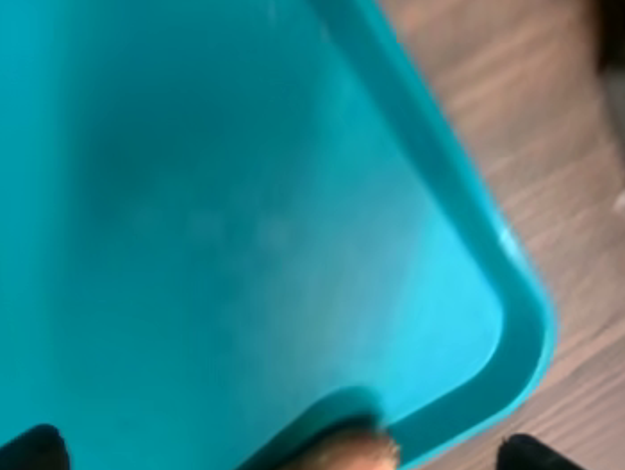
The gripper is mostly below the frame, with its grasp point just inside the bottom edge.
Prompt: Tell me the gap between the fingertips and the carrot near [347, 463].
Response: Roughly 16.9 cm

